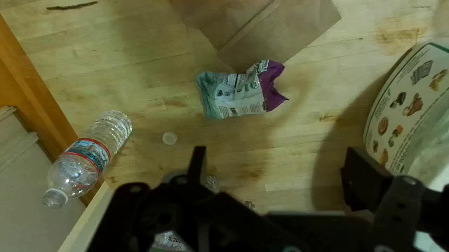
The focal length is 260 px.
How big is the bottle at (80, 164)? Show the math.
Actual size ≈ 19.1 cm
Endpoints: (48, 206), (121, 112)
Size in pixels = √((121 - 48)² + (206 - 112)²) = 119 px
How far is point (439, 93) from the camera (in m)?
0.290
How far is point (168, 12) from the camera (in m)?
0.375
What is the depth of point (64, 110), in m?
0.486
